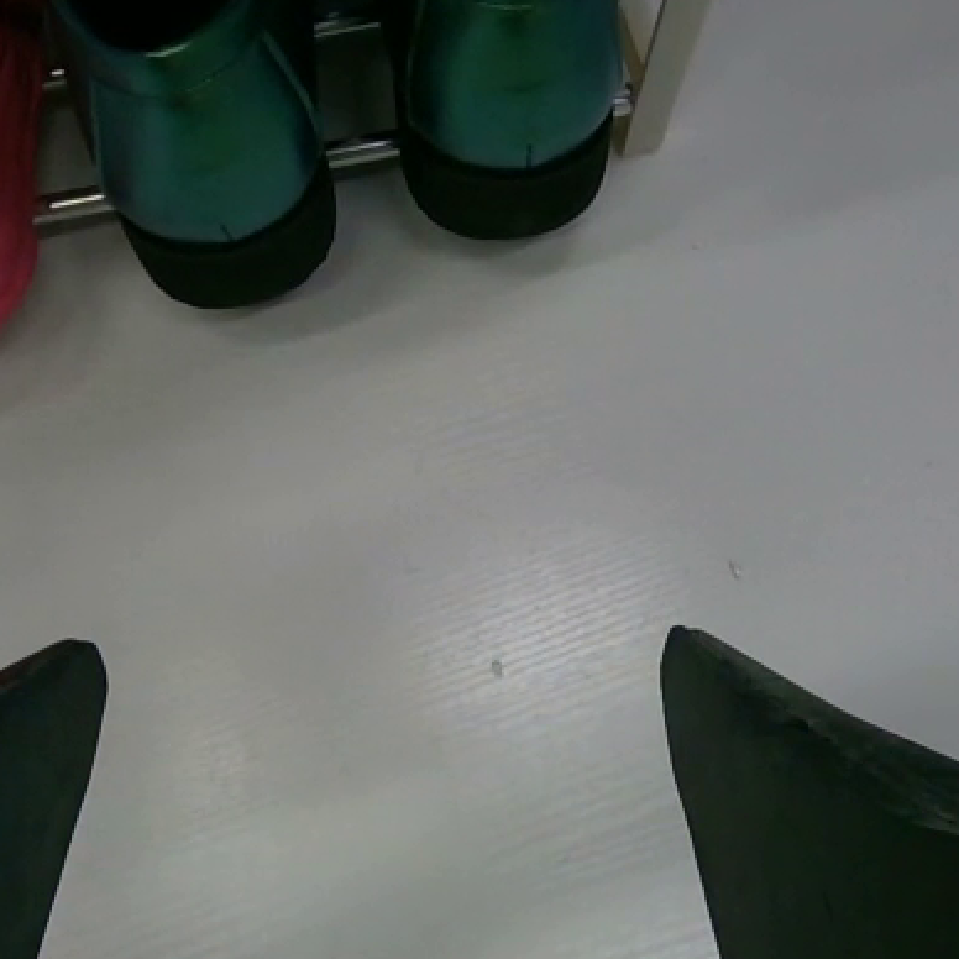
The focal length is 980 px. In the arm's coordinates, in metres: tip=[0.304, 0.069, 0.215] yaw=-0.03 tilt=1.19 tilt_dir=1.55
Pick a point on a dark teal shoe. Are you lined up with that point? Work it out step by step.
Dark teal shoe: at (191, 43)
Going straight down, the gripper lands at: (423, 764)
Gap right in the image ≈ -0.050 m
Gap up in the image ≈ 0.165 m
Image right, in the arm's axes = (cos(yaw), sin(yaw)) = (cos(-0.03), sin(-0.03)) = (1.000, -0.030)
Image up, in the arm's axes = (-sin(yaw), cos(yaw)) = (0.030, 1.000)
Move = gap right * image right + gap up * image up = -0.050 * (1.000, -0.030) + 0.165 * (0.030, 1.000) = (-0.045, 0.167) m
Goal = tip + move = (0.304, 0.069) + (-0.045, 0.167) = (0.259, 0.236) m
Distance to move = sqrt((-0.045)^2 + 0.167^2) = 0.173 m
Lined up (within 0.02 m)? 0.173 >= 0.02, so no
